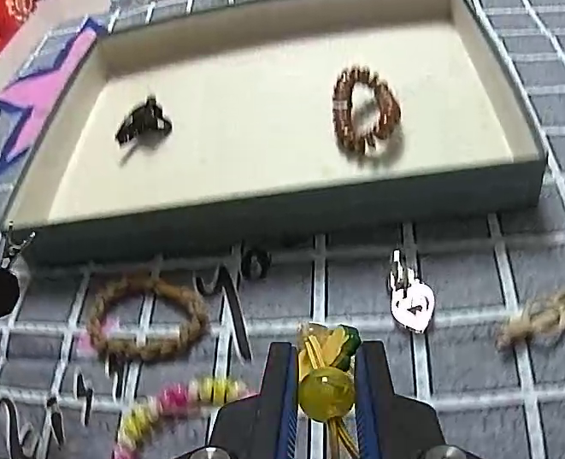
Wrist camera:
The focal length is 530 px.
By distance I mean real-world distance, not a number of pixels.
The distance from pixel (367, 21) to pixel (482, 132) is 5.7 inches.
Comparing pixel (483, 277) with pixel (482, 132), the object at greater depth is pixel (482, 132).
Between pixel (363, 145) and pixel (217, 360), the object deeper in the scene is pixel (363, 145).
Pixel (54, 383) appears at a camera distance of 9.3 inches.
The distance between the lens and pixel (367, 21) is 14.8 inches.
